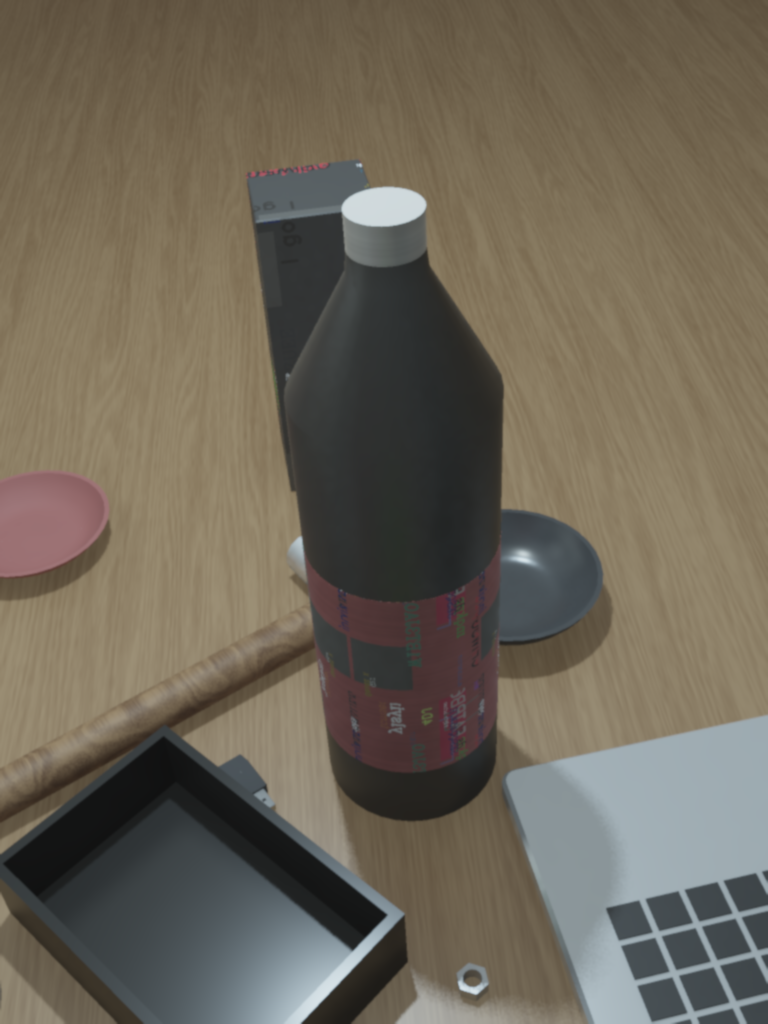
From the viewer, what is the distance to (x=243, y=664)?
0.650 metres

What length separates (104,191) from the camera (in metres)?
1.156

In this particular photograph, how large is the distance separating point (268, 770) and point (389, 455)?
0.246 m

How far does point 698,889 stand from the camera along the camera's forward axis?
543 millimetres

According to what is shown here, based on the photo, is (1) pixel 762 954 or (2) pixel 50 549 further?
(2) pixel 50 549

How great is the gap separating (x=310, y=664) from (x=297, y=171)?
29.3 cm

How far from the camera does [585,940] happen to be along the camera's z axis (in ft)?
1.733

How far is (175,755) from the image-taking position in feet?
1.949

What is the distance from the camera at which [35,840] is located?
550mm

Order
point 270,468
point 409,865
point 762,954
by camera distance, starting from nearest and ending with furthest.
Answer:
point 762,954 < point 409,865 < point 270,468

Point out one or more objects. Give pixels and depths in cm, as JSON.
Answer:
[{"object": "hammer", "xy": [157, 707], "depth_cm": 62.8}, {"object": "bottle", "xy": [400, 520], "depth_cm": 46.3}]

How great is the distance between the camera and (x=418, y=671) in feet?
1.709

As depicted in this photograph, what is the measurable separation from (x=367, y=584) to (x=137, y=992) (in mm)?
215

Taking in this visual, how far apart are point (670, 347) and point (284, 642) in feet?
1.361

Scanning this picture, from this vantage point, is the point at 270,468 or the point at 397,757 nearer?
the point at 397,757

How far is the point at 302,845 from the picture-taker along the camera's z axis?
0.539m

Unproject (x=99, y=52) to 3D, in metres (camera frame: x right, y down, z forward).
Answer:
(-0.347, -0.561, 1.450)

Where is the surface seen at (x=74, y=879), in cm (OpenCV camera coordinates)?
(-15.0, 17.8, 57.5)
